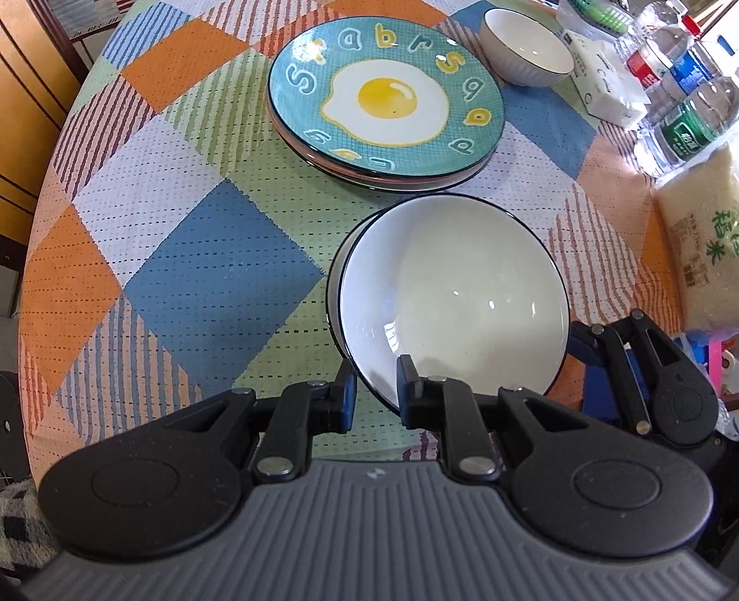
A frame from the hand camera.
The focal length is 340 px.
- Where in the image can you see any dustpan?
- Can't see any dustpan
- Tell me: the spot at [158, 162] or the spot at [420, 417], which is nearer the camera?
- The spot at [420, 417]
- Give the pixel coordinates of a tissue pack.
- [600, 83]
- distance from camera to the spot at [598, 237] in centimeters?
- 29.7 cm
